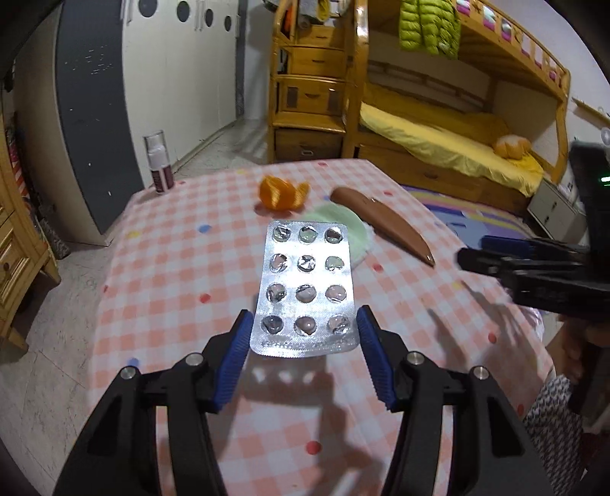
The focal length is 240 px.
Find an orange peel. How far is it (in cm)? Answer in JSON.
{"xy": [282, 193], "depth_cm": 25.1}
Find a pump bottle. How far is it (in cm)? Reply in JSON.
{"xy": [158, 162], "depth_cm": 27.0}
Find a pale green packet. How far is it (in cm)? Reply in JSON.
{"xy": [355, 233], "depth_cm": 24.0}
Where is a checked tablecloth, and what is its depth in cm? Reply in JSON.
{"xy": [172, 290], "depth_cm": 18.5}
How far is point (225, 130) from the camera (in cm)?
188.7
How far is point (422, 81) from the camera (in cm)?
179.2
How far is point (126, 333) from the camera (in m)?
0.149
